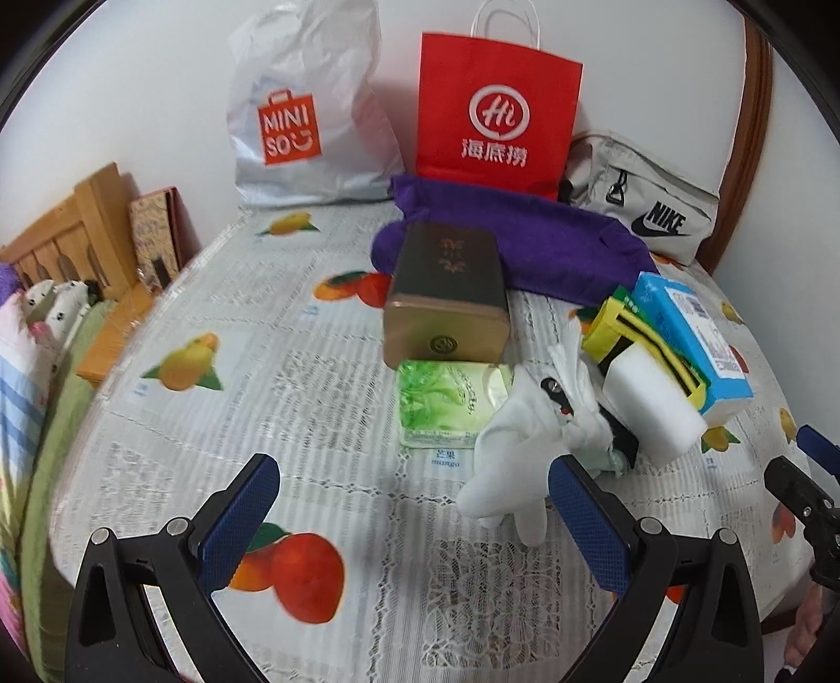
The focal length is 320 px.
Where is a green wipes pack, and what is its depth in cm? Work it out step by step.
Pixel: (447, 402)
Edge pixels: (454, 362), (454, 447)
Size in pixels = 447 - 362 = 85 px
Actual size ≈ 5.4 cm
Distance = focal length × actual size / size in pixels = 320 × 5.4 / 85 = 20.3 cm
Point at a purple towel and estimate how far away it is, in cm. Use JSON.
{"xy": [564, 252], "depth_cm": 37.1}
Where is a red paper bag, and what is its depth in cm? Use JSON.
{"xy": [497, 112], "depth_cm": 33.7}
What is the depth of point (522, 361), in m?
0.25
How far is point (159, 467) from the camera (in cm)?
16.4
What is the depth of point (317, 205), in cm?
41.6
